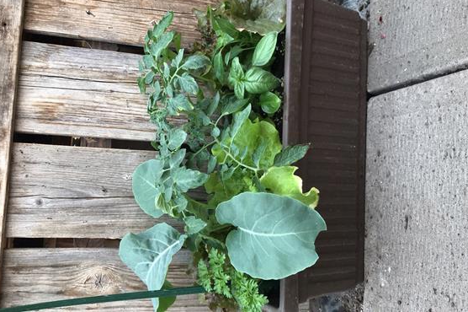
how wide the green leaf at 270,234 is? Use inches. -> 4.8 inches
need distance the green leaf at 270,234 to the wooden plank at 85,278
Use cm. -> It comes to 37.7 centimetres.
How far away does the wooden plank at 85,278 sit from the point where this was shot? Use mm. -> 1163 millimetres or so.
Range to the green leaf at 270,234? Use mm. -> About 979 millimetres.
